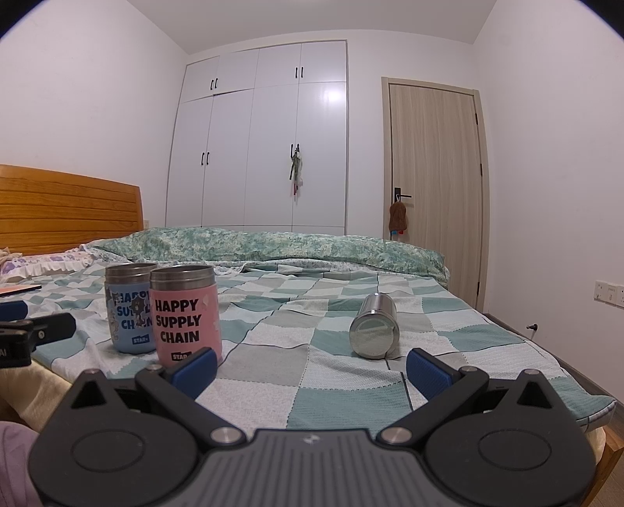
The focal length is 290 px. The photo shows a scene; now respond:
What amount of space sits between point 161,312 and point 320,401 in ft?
0.601

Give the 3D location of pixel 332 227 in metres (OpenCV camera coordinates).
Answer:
(0.141, -0.437, 2.318)

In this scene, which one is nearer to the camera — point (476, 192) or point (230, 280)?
point (230, 280)

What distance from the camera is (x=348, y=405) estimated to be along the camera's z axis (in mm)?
230

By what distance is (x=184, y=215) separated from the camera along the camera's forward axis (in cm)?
250.7

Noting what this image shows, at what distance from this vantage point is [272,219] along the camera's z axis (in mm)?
2381

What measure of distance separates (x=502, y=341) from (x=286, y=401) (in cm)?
29.8

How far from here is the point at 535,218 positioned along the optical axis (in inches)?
57.23

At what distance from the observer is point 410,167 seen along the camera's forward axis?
7.078 feet

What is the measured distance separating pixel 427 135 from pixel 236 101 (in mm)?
1755

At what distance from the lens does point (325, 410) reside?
220 mm

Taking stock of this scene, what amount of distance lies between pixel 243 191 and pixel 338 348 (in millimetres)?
2284

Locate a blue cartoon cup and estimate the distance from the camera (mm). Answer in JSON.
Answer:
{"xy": [128, 308], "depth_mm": 305}

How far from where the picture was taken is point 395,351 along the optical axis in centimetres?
36.7

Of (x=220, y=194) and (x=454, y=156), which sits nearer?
(x=454, y=156)

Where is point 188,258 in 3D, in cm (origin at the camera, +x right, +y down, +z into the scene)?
(-58.1, -10.6, 125.0)

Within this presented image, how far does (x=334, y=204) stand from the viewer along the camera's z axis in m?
2.290

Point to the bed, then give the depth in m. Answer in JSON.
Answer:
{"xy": [272, 374], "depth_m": 0.295}

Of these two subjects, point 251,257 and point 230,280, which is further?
point 251,257
